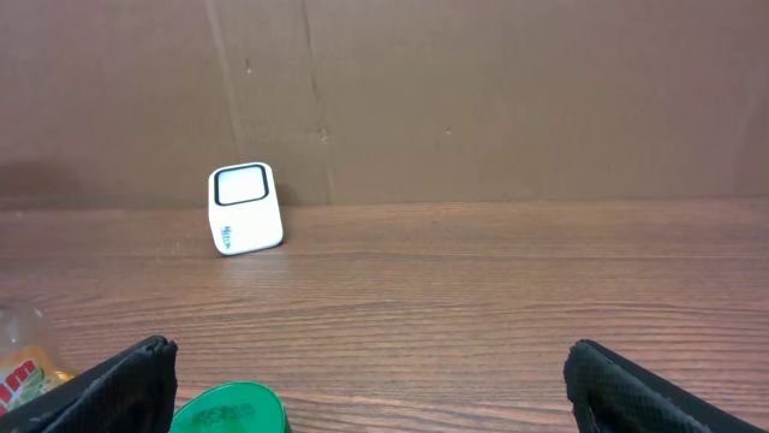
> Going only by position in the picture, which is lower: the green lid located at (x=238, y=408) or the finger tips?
In the picture, the green lid located at (x=238, y=408) appears lower than the finger tips.
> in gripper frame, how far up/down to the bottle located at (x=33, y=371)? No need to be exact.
The TCP, moving up or down in the gripper frame to center on the bottle located at (x=33, y=371), needs to go 11 cm down.
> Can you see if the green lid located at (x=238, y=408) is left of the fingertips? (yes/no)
yes
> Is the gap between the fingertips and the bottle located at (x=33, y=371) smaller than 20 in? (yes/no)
yes
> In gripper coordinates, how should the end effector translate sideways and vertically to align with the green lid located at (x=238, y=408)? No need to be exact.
Go 8 cm to the left and 11 cm down.
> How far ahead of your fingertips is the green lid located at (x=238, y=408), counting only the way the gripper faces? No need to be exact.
Estimated 7 cm.
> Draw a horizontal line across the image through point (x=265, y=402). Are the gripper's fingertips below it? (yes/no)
No.
